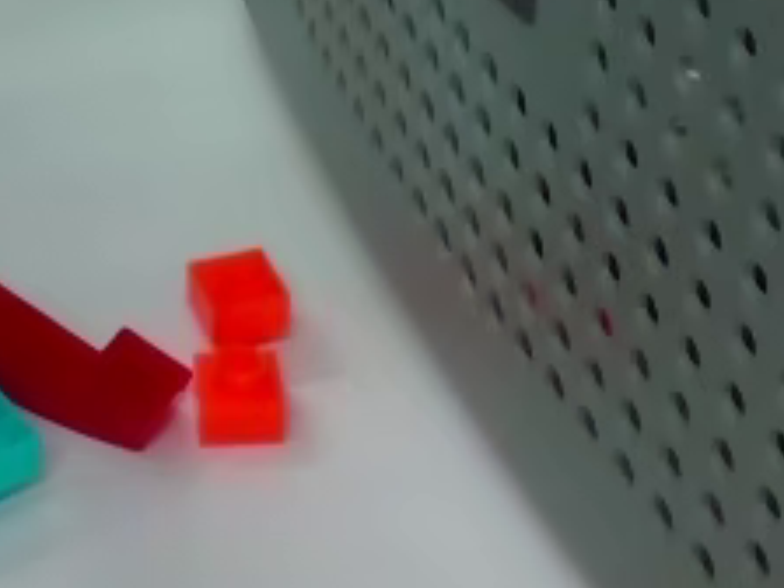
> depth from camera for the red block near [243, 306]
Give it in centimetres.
About 40.0 centimeters.
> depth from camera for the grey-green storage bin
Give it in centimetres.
About 26.7 centimeters.
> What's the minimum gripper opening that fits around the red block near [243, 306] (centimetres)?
About 1.9 centimeters.
